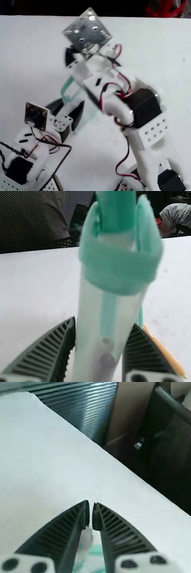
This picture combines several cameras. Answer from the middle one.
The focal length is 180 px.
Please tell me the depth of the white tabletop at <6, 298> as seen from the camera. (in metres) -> Maybe 0.318 metres.
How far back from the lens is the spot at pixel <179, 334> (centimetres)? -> The camera is 30.9 centimetres from the spot at pixel <179, 334>.
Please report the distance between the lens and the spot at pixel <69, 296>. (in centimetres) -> Close to 34.4 centimetres.
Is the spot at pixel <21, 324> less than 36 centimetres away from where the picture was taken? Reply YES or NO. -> YES
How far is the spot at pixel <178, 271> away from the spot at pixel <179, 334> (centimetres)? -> That's roughly 21.9 centimetres.
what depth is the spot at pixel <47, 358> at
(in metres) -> Around 0.086 metres.
